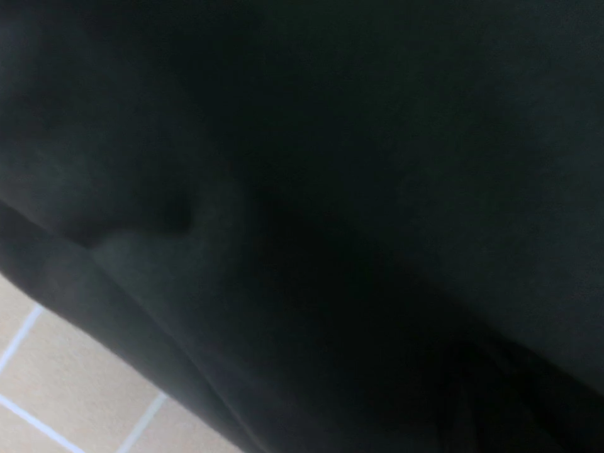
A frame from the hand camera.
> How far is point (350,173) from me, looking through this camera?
I'd say 13.9 cm.
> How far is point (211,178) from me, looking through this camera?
I'd say 14.1 cm.
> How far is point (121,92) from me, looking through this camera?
I'd say 13.9 cm.
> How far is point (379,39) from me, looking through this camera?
I'd say 13.0 cm.
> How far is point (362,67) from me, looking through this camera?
I'd say 13.3 cm.
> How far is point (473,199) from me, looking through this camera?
I'd say 13.5 cm.
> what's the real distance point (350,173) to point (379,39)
Roughly 3.1 cm.
